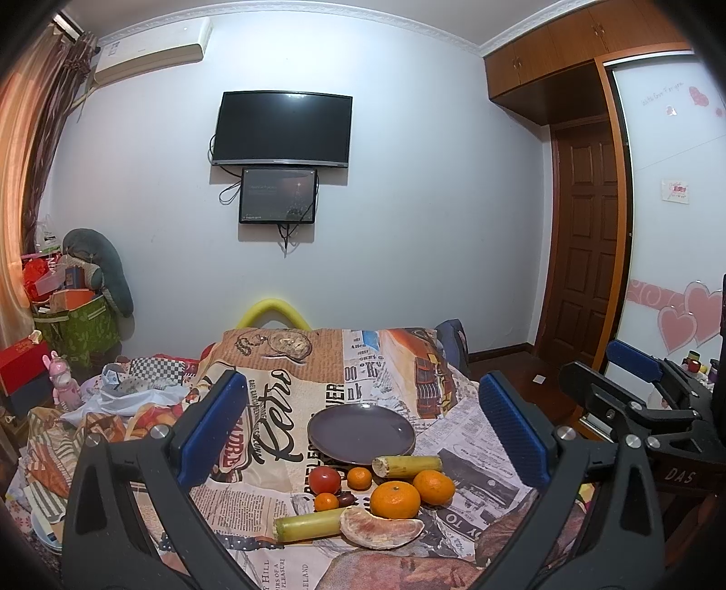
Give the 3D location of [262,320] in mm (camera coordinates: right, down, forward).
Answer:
(-565, 152, 1472)

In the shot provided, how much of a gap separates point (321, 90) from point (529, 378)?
2.364 metres

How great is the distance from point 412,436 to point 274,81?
175.8cm

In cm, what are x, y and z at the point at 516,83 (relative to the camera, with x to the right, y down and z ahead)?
(103.4, -142.4, 128.3)

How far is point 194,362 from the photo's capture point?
82.3cm

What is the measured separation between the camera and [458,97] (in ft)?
5.011

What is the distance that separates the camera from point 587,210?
1.541 metres

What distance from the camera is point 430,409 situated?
1.852 feet

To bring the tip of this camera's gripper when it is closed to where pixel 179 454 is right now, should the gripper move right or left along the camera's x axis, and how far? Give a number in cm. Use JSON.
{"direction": "left", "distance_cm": 5.5}

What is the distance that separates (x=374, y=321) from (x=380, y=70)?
5.278 feet

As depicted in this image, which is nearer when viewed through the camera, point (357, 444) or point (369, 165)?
point (357, 444)

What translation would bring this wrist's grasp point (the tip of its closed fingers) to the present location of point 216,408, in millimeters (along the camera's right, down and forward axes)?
(-53, 7, -46)

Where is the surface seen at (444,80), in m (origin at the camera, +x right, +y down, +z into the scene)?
(0.562, -1.479, 1.468)

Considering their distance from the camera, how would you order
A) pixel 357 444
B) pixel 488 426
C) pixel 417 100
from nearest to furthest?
pixel 357 444 < pixel 488 426 < pixel 417 100

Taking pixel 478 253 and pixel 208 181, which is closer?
pixel 208 181

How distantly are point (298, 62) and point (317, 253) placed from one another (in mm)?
1197

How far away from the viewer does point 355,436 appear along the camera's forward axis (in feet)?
1.525

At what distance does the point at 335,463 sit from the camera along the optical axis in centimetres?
39.8

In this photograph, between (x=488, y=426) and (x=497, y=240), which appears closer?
(x=488, y=426)

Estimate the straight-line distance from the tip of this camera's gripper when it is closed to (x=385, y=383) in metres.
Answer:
0.558

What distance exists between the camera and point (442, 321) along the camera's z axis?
1849mm

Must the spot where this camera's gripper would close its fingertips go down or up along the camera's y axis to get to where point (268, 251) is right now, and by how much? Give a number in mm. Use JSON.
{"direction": "up", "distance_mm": 257}

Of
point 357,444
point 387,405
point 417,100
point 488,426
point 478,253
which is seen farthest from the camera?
point 478,253

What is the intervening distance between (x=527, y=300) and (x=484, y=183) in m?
1.060

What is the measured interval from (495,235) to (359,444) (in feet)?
6.010

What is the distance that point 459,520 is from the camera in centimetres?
27.5

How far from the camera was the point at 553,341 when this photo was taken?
6.299 feet
